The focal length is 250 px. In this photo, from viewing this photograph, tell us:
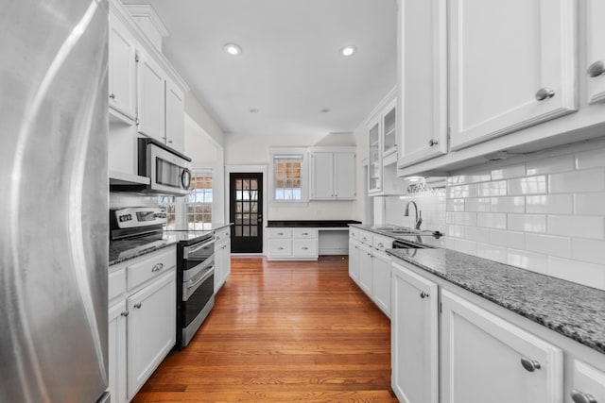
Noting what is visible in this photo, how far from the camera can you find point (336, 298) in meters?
3.13

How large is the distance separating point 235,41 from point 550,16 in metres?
2.55

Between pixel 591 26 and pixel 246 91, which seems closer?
pixel 591 26

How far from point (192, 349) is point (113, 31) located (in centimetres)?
238

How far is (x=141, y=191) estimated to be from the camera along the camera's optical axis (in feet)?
7.21

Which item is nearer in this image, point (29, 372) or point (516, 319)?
point (29, 372)

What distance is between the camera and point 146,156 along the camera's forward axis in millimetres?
1968

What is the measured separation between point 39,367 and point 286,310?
2.37m

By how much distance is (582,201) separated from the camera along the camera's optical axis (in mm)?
885

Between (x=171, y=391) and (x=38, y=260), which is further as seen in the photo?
(x=171, y=391)

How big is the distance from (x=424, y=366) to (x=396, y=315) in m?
0.31

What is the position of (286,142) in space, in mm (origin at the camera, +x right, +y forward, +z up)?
(-358, 5777, 1366)

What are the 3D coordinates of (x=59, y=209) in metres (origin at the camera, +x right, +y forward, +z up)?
(-0.62, 0.64, -0.02)

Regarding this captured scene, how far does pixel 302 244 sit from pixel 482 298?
4.41 metres

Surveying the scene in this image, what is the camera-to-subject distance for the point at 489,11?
0.92 meters

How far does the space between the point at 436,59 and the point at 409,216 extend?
231 cm

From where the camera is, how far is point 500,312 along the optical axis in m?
0.75

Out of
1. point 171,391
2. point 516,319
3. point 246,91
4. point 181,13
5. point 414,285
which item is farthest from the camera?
point 246,91

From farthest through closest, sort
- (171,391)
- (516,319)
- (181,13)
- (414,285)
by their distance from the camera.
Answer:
(181,13), (171,391), (414,285), (516,319)

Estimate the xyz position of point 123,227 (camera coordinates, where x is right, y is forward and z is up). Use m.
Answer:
(-1.34, 1.89, -0.20)

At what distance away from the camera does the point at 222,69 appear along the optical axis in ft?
10.00

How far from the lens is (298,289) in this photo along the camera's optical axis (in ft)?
11.4

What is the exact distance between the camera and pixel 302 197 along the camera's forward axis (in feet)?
18.5
